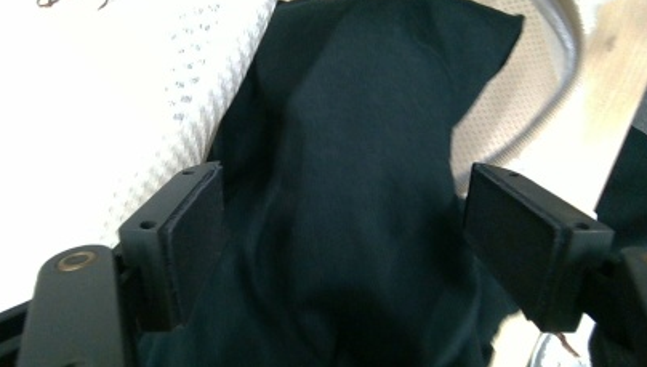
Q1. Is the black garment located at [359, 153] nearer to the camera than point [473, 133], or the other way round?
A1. The nearer one is the black garment located at [359, 153].

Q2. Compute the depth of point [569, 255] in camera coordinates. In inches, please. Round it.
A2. 3 inches from the camera.

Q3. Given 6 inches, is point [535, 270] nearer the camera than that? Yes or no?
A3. Yes

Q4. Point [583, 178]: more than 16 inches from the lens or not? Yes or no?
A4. No

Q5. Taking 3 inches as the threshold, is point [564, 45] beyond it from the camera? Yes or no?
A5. Yes

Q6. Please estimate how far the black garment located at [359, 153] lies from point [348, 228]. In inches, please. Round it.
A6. 1 inch or so.

